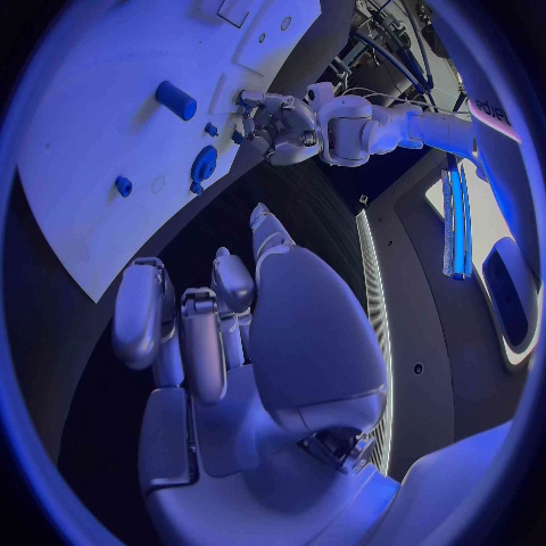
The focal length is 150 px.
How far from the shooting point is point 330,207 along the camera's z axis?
1813 millimetres

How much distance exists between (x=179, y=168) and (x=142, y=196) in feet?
0.23

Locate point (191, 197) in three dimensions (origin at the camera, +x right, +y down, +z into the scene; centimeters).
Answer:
(-16.5, -12.9, 28.6)

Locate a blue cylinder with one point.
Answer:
(175,100)

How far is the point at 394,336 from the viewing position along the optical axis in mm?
1096

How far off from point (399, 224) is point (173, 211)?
2464 mm

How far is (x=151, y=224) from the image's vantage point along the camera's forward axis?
0.20m

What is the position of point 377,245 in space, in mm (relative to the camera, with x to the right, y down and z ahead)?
(1514, -312, 1820)

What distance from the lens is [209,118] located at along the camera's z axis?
17.4cm

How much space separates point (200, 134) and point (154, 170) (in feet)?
0.29

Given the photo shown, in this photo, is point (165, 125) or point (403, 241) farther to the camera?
point (403, 241)

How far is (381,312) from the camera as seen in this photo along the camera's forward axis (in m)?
1.32

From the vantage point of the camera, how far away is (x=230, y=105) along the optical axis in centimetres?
17.9

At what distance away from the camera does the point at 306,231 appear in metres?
1.23

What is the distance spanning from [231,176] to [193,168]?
268 mm

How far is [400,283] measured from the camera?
1.28 metres

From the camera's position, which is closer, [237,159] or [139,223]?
[139,223]
